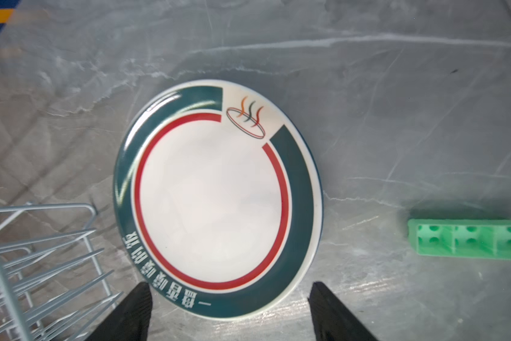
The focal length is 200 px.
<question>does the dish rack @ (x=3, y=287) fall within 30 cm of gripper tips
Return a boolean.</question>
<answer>True</answer>
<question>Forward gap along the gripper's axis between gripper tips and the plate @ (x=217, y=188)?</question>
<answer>9.4 cm.</answer>
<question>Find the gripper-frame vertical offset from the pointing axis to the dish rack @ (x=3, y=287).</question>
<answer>Down 2.7 cm.</answer>
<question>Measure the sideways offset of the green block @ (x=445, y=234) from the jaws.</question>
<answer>Right 14.1 cm.</answer>
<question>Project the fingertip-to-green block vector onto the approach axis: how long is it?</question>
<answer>4.1 cm.</answer>
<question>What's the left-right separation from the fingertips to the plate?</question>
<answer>Left 1.2 cm.</answer>
